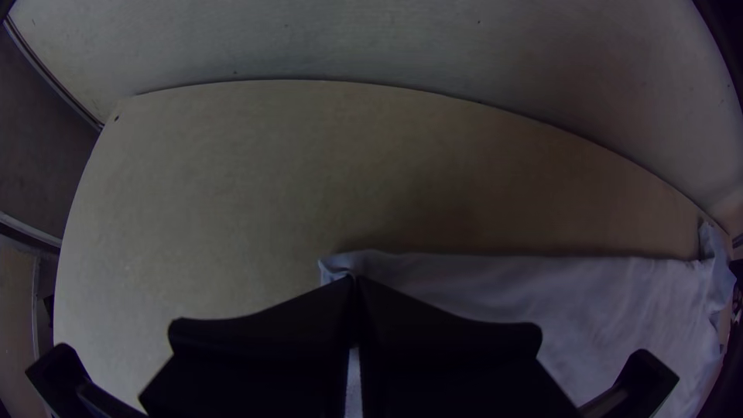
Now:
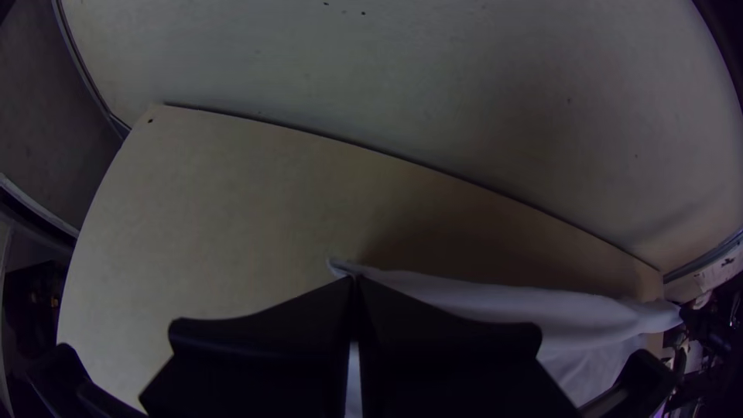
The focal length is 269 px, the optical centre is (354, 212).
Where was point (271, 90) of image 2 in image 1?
[235, 37]
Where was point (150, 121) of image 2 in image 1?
[116, 118]
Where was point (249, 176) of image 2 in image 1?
[212, 157]
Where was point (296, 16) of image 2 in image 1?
out of view
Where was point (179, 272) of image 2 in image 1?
[137, 302]
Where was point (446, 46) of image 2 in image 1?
out of view
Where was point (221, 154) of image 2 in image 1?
[182, 135]
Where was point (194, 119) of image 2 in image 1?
[159, 102]
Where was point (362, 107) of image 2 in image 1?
[366, 25]
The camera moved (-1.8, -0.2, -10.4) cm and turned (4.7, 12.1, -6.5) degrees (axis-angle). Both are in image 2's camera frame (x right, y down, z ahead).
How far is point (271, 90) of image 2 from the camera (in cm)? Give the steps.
Match in image 1: (235, 37)
Lens distortion: too large to triangulate
Estimated depth: about 24.5 cm
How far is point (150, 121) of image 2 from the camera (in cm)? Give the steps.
Match in image 1: (116, 118)
Lens distortion: too large to triangulate
Estimated depth: about 23.9 cm
